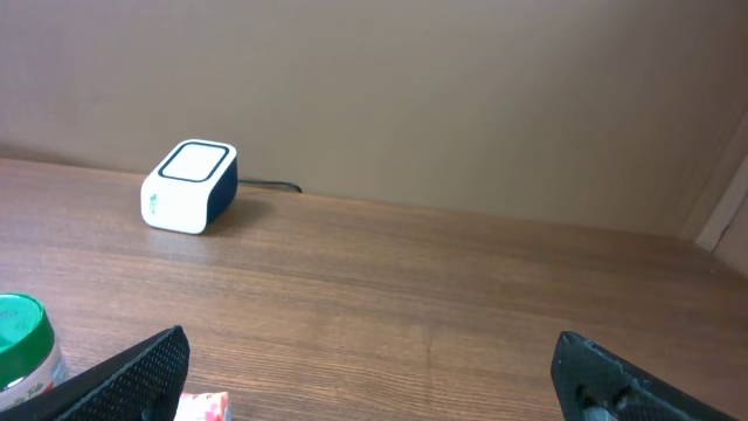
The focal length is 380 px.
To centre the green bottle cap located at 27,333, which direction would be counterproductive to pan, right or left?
right
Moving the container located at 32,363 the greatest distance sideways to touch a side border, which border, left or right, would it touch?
right
